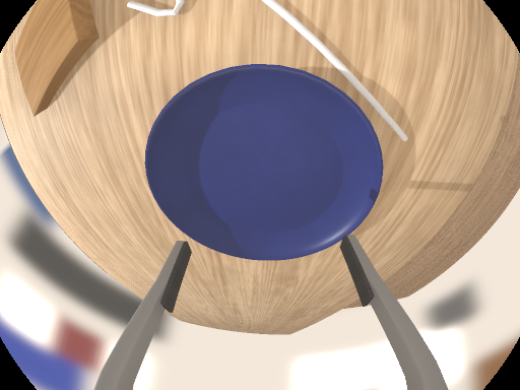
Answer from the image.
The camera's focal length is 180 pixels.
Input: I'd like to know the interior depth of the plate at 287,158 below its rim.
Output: about 2.1 centimetres
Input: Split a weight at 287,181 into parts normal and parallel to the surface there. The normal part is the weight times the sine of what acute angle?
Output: about 90°
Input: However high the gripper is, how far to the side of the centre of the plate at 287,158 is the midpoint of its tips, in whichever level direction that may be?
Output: about 1.8 centimetres
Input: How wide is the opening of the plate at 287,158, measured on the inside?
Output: about 19.2 centimetres
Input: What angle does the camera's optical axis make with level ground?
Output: about 48°
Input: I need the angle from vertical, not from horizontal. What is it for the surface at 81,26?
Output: about 0°
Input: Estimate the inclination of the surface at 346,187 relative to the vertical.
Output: about 67°
